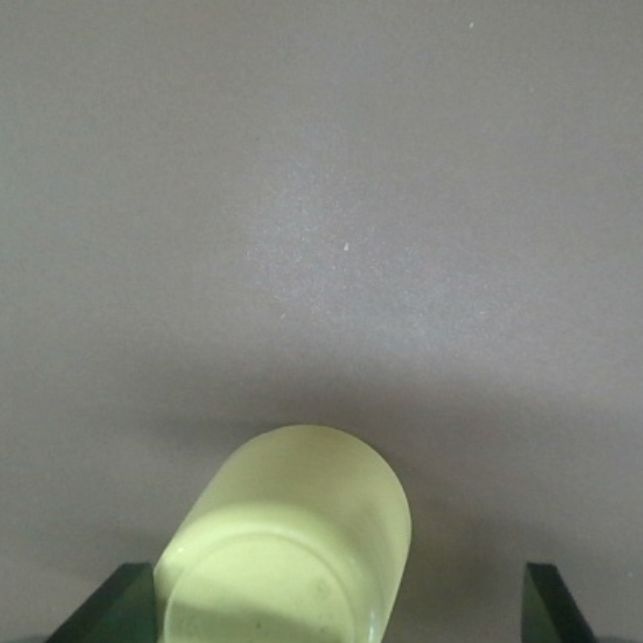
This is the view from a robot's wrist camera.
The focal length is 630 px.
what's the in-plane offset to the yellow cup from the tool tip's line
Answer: 1.4 centimetres left, 1.2 centimetres up
